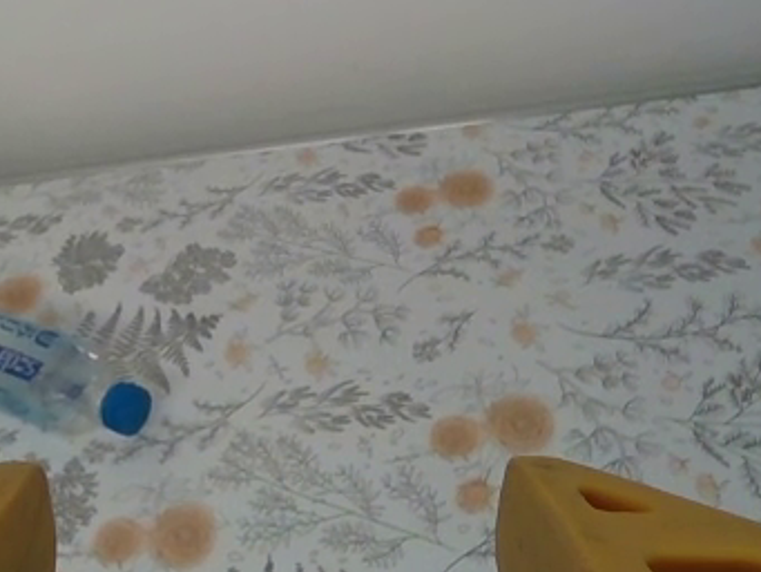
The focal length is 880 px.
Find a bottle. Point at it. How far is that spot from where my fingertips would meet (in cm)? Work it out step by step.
Where the fingertips would meet: at (275, 506), depth ≈ 9.4 cm
Bottle: at (12, 365), depth ≈ 57.0 cm
Ahead = object depth - fingertip depth = 57.0 - 9.4 = 47.6 cm
Right of the fingertips ≈ -16.8 cm
Down from the fingertips ≈ 8.2 cm
Total distance = sqrt(ahead^2 + right^2 + down^2) = sqrt(47.6^2 + (-16.8)^2 + 8.2^2) = 51.1 cm
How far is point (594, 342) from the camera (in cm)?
56.9
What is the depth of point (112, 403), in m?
0.556
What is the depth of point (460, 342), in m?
0.587
